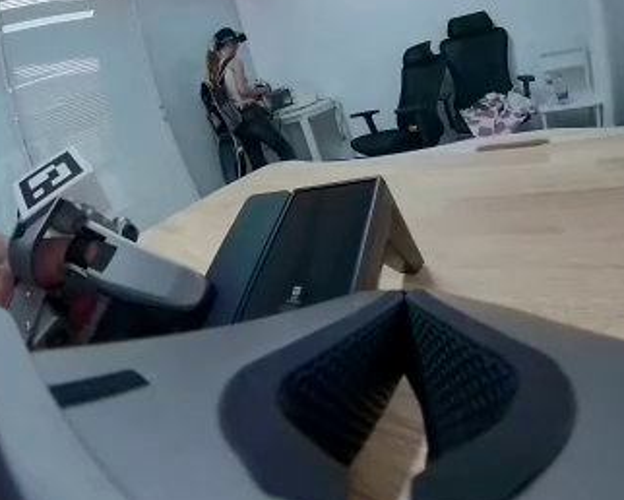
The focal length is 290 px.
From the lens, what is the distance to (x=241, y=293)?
187 mm

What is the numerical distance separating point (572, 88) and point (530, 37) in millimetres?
490

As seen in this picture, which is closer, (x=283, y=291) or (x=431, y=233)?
(x=283, y=291)

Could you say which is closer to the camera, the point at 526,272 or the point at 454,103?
the point at 526,272

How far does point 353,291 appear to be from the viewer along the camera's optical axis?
0.151 m

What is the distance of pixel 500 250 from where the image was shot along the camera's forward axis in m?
0.213

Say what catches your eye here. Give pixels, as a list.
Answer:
- person [235,78]

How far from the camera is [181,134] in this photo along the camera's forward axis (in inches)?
98.48

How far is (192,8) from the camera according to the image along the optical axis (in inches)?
87.42

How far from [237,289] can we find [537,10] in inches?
92.90

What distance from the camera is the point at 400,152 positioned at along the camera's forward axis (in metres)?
1.776

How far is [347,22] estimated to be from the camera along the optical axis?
2.039m

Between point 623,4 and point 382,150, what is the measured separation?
71.43 inches

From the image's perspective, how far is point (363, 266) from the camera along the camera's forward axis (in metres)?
0.146

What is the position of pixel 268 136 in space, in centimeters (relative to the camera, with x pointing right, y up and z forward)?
(-38.3, 88.0, 230.6)

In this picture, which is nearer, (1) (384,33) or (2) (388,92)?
(1) (384,33)

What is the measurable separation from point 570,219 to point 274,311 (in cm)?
24.4

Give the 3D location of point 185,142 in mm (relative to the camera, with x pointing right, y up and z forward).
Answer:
(-1167, 874, 2543)
